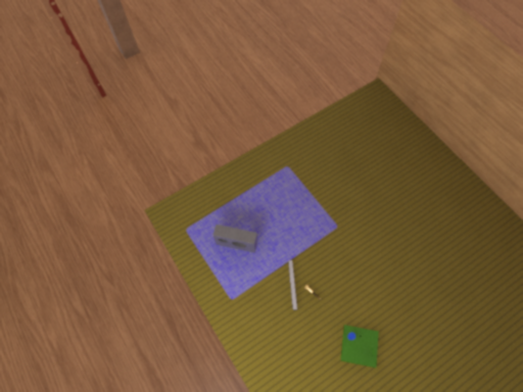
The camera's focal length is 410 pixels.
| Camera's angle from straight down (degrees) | 25 |
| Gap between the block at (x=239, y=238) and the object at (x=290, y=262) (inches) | 4.0 |
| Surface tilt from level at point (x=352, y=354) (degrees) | 0 |
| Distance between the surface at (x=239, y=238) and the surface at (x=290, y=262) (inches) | 6.6 |
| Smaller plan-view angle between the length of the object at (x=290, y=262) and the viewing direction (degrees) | 2 |
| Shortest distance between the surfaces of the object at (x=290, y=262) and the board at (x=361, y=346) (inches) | 5.2 |
